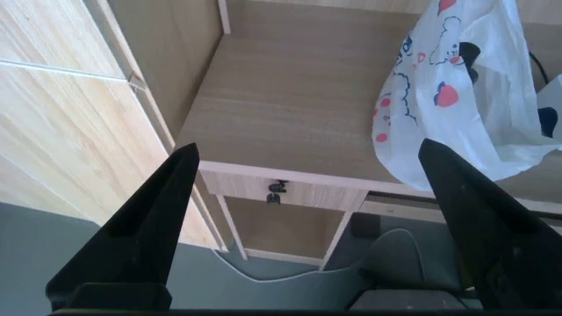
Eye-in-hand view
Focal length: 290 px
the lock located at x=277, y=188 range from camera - 48.1 centimeters
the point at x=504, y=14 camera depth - 44.1 centimeters
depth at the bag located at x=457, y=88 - 34.1 centimeters
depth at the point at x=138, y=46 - 38.2 centimeters
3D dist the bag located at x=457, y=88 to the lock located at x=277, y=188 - 28.6 centimeters
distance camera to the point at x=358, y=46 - 61.4 centimeters
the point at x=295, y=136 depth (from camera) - 47.5 centimeters
